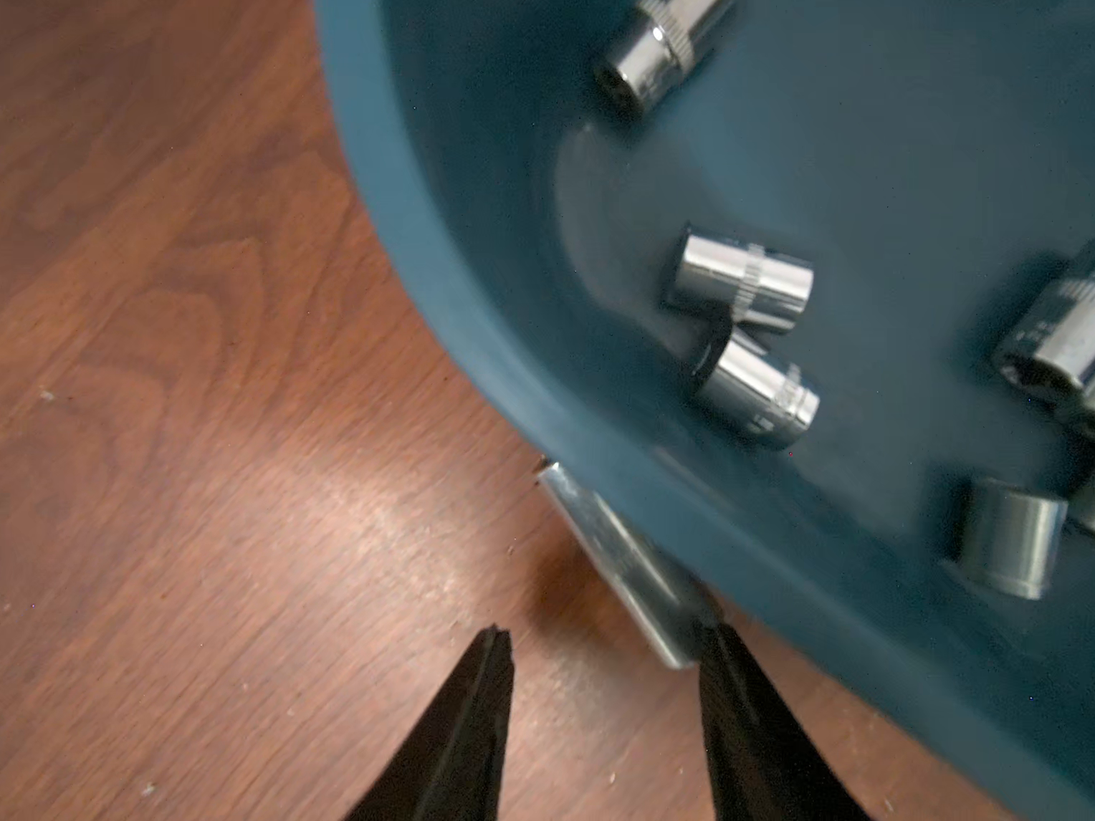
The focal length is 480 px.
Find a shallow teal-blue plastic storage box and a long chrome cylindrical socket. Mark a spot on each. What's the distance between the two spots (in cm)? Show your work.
Shallow teal-blue plastic storage box: pixel (926, 120), depth ≈ 10.3 cm
Long chrome cylindrical socket: pixel (739, 279), depth ≈ 9.1 cm
Gap in the image plane ≈ 5.5 cm
Depth gap = 10.3 - 9.1 = 1.2 cm
Distance = sqrt(gap in the image plane^2 + depth gap^2) = sqrt(5.5^2 + 1.2^2) = 5.6 cm
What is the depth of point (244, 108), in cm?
9.9
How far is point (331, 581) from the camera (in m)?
0.107
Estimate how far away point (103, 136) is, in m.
0.098
